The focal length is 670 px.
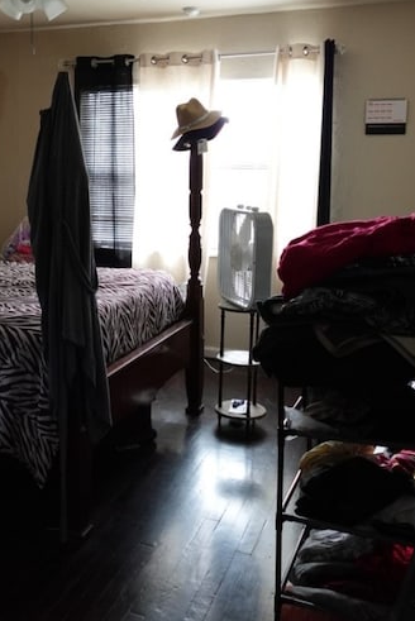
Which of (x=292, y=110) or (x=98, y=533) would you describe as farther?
(x=292, y=110)

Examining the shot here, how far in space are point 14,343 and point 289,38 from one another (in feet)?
10.8

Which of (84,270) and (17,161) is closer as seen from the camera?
(84,270)

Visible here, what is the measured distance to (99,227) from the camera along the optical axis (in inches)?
210

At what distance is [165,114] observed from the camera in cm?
505

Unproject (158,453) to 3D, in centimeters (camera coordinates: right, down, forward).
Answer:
(-27, 74, 358)

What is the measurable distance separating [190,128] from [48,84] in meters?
2.25

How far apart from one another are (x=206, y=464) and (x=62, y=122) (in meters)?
1.87

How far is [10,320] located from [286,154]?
8.97 feet

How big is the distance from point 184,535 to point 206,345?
2686 millimetres

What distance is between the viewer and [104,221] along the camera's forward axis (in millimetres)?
5311

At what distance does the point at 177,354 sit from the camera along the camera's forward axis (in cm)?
390

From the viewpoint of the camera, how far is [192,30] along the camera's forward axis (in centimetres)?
498

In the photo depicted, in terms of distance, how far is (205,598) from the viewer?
240cm

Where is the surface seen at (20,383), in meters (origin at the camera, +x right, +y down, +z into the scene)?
(-0.77, 0.30, 2.70)

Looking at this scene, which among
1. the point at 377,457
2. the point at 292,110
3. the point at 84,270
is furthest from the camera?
the point at 292,110

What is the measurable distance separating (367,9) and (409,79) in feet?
1.86

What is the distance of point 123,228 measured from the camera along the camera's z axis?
5.28 m

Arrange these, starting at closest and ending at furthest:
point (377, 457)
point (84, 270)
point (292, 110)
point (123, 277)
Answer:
point (377, 457)
point (84, 270)
point (123, 277)
point (292, 110)

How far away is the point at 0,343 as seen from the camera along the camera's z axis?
8.96ft

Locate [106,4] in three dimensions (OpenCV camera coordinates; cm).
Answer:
(-70, -214, 447)

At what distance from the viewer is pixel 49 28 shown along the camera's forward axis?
524cm

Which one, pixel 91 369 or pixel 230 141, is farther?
pixel 230 141
